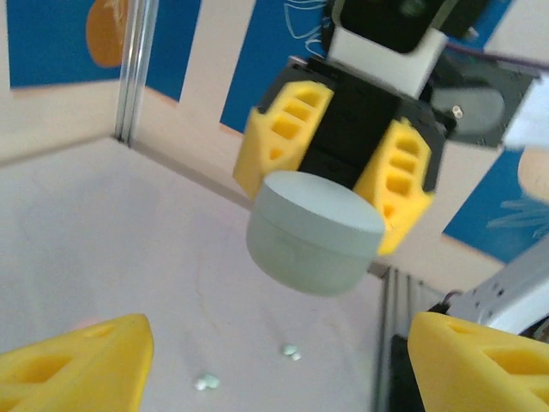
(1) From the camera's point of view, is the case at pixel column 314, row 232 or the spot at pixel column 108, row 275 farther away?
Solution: the spot at pixel column 108, row 275
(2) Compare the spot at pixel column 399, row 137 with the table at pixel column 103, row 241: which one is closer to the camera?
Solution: the spot at pixel column 399, row 137
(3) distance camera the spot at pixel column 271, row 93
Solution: 146 millimeters
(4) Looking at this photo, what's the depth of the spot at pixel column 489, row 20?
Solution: 552 millimeters
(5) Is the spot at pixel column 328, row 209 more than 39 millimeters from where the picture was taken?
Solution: yes
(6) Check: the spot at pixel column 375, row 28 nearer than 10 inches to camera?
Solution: yes
